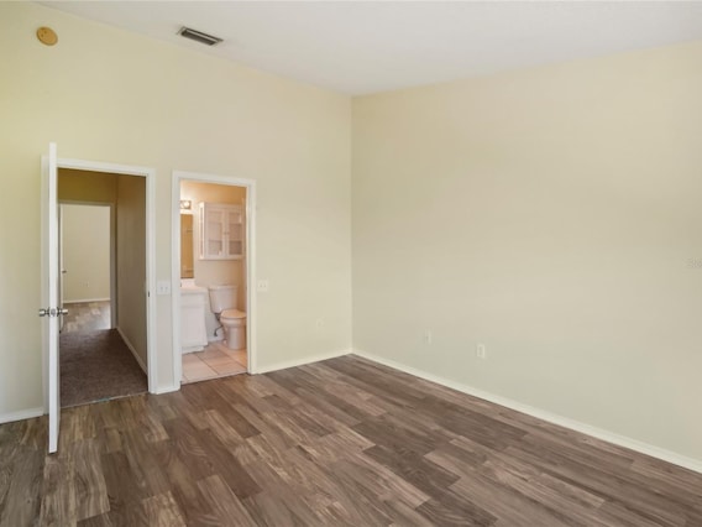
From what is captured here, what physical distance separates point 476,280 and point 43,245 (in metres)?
3.75

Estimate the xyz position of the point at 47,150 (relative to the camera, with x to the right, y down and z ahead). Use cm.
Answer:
(-244, -91, 312)

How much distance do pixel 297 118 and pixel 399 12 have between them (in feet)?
6.51

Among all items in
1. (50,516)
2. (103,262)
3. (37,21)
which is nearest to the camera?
(50,516)

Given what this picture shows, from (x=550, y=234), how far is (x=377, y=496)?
2.41 metres

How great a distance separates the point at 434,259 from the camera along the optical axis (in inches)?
166

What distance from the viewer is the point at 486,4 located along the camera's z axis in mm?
2690

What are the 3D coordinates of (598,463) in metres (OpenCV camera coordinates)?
(1.65, 1.34, 2.74)

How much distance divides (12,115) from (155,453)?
275cm

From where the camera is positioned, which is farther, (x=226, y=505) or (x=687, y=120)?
(x=687, y=120)

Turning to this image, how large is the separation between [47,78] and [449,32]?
10.5ft

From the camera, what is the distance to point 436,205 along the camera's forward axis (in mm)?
4177

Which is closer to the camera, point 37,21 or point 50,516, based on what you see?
point 50,516

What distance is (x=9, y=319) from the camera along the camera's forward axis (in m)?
3.02

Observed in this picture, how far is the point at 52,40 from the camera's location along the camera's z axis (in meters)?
3.10

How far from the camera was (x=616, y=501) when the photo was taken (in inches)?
91.8

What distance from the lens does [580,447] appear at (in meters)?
2.94

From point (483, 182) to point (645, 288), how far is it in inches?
60.2

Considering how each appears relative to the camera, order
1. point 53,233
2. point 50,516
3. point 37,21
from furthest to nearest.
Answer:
point 37,21 → point 53,233 → point 50,516

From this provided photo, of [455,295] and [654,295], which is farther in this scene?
[455,295]

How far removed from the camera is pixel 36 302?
3.11 m

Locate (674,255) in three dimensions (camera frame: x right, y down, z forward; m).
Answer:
(2.18, -0.05, 2.79)

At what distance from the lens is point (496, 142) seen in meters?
3.68
